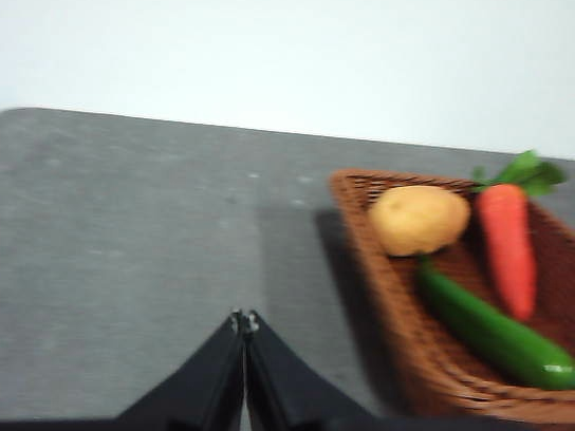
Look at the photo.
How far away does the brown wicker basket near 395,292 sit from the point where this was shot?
Looks like 28.8 centimetres.
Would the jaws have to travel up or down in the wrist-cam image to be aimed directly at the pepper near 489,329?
Shift down.
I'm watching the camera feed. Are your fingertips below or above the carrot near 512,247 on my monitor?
The fingertips appear below the carrot near 512,247 in the photo.
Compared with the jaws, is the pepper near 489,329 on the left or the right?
Right, I think.
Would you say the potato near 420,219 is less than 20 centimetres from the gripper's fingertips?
no
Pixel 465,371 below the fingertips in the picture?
Yes.
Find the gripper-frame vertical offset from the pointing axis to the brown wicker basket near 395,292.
The gripper should go 6.4 centimetres down.
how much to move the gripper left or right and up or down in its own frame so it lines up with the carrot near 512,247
Shift 21.7 centimetres to the right and 7.9 centimetres down.
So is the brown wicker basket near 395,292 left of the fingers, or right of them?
right
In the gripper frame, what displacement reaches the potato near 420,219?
The TCP reaches the potato near 420,219 after a tool-frame translation of 14.6 centimetres to the right, 6.0 centimetres down and 26.2 centimetres forward.
